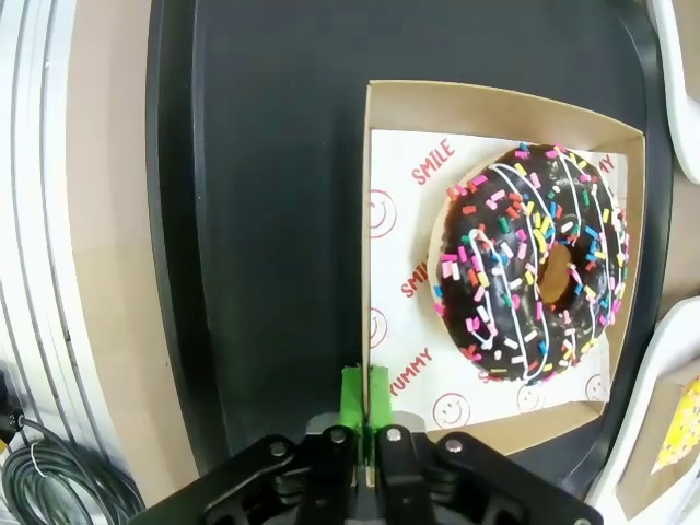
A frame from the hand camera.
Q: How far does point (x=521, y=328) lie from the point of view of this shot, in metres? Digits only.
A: 0.13
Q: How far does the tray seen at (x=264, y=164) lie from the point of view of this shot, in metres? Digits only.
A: 0.13
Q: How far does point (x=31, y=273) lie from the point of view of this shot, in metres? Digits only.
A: 0.23
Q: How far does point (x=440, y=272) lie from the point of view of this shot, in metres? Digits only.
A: 0.13
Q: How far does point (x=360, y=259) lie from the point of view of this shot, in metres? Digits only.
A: 0.15
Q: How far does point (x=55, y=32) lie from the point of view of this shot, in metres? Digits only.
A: 0.18
